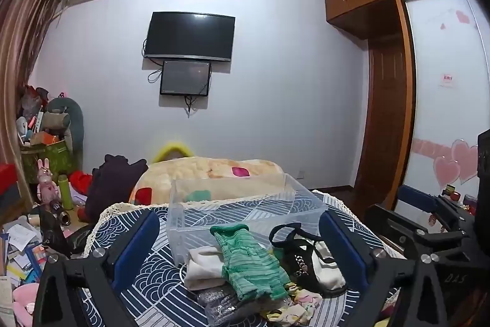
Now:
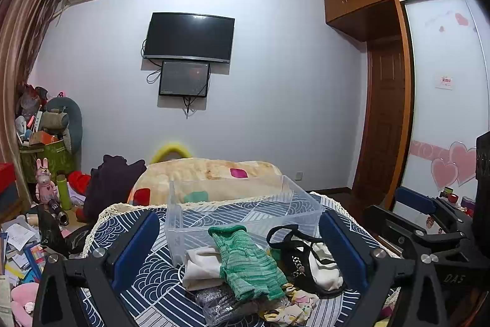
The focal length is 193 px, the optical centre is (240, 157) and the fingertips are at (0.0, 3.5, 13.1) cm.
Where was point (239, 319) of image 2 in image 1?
[242, 319]
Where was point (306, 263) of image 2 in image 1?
[309, 262]
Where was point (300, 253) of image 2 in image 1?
[303, 251]
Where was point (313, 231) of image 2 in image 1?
[316, 230]
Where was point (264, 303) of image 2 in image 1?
[266, 303]
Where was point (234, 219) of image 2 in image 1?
[236, 218]
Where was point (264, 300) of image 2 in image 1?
[266, 300]
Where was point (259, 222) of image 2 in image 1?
[261, 221]
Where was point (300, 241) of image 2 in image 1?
[303, 240]
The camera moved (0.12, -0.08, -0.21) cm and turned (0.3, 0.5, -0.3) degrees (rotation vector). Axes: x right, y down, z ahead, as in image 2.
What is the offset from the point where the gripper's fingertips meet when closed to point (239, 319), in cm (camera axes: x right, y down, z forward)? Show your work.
Same point in image 1: (242, 319)
Lens distortion: too large to triangulate
Estimated depth ≈ 17.0 cm
Right of the camera ≈ -0.1 cm
Down from the camera ≈ 19.5 cm
From the fingertips = (right, down, depth) - fingertips = (-0.1, 19.5, 17.0) - (0.0, 3.5, 13.1) = (-0.1, 16.0, 3.9) cm
Is that point where the fingertips would close? no
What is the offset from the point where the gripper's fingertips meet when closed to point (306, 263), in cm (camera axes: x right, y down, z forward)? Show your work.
Same point in image 1: (309, 262)
Lens distortion: too large to triangulate
Estimated depth ≈ 20.2 cm
Right of the camera ≈ 8.1 cm
Down from the camera ≈ 13.1 cm
From the fingertips = (right, down, depth) - fingertips = (8.1, 13.1, 20.2) - (0.0, 3.5, 13.1) = (8.1, 9.6, 7.1) cm
Is that point where the fingertips would close? no
